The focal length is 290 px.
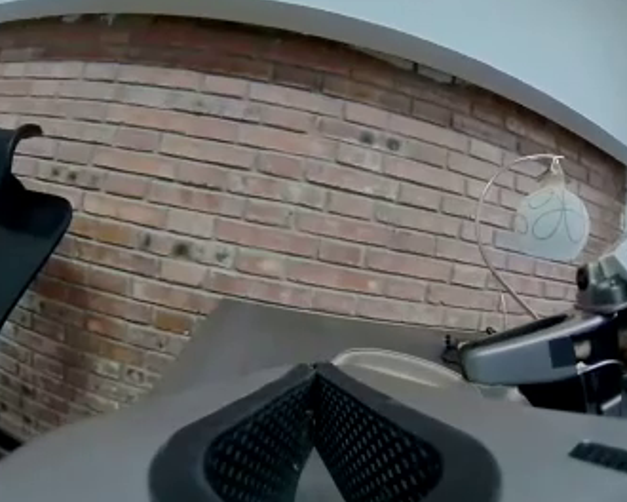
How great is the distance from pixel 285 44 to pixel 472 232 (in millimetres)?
722

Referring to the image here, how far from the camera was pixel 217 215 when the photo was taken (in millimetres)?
654

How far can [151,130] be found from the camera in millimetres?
620

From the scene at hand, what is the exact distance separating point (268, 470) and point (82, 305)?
2.628 ft

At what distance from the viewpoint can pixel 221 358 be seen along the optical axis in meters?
0.369

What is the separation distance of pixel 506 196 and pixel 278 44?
77.9 centimetres

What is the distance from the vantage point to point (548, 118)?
0.745 metres

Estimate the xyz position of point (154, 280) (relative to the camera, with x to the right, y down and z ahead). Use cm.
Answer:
(-38.4, 7.8, 64.6)

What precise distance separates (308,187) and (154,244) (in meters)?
0.400

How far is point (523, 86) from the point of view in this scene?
597mm

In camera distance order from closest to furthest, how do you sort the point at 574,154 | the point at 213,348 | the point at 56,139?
the point at 213,348
the point at 56,139
the point at 574,154

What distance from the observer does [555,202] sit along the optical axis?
385mm

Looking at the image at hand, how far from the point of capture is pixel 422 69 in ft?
2.244

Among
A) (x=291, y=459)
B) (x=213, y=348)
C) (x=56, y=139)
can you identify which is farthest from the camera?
(x=56, y=139)

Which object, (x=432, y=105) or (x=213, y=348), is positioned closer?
(x=213, y=348)

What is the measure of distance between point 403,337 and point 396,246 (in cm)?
22.7

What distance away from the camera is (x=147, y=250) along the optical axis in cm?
63.9

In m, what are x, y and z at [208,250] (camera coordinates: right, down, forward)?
(-0.250, 0.000, 0.656)

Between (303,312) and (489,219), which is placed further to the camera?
(489,219)

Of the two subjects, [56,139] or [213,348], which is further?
[56,139]

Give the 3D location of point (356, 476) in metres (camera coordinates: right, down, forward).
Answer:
(0.014, 0.076, 0.084)

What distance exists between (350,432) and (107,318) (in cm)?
77.7

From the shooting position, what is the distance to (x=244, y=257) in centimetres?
66.7
